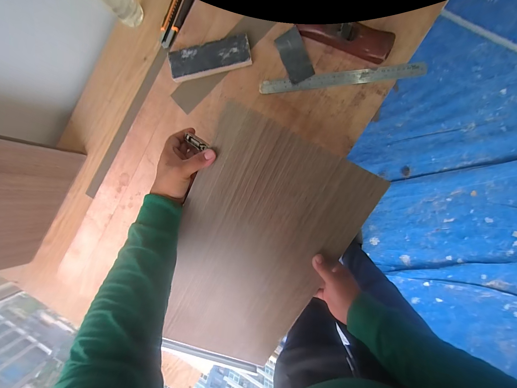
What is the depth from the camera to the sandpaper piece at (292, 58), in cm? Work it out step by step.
Opposite edges: (284, 32), (304, 80)
Real size across the view ≈ 11.0 cm
Size in the image = √((304 − 284)² + (80 − 32)²) = 52 px
Focal length ≈ 230 px
Distance from the camera = focal length × real size ÷ size in the image = 230 × 11.0 ÷ 52 = 48.7 cm
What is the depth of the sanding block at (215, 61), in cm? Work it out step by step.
Opposite edges: (170, 68), (250, 48)
Real size across the view ≈ 17.8 cm
Size in the image = √((250 − 170)² + (68 − 48)²) = 82 px
Distance from the camera = focal length × real size ÷ size in the image = 230 × 17.8 ÷ 82 = 49.9 cm
